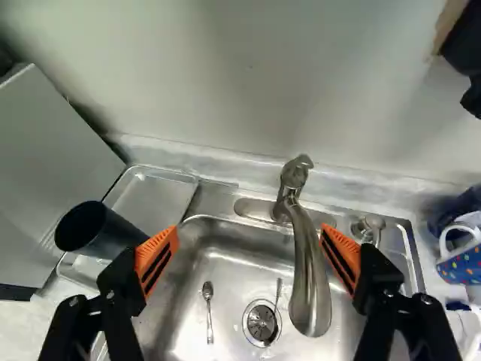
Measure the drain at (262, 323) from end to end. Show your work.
Real span ≈ 11.1 cm
Edge pixels: (243, 323), (281, 323)
Span in pixels = 281 - 243 = 38 px
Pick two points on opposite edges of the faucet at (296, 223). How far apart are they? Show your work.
Real span ≈ 23.9 cm
Edge pixels: (288, 162), (312, 336)
Span in pixels = √((312 - 288)² + (336 - 162)²) = 176 px
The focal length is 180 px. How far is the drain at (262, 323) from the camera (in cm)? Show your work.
Depth = focal length · real span / span in pixels = 180 · 11.1 / 38 = 52.6 cm
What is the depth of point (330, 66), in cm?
26.4
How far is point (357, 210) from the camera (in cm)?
46.5
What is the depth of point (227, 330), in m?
0.514
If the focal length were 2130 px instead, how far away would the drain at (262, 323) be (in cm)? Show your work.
Depth = focal length · real span / span in pixels = 2130 · 11.1 / 38 = 622.2 cm
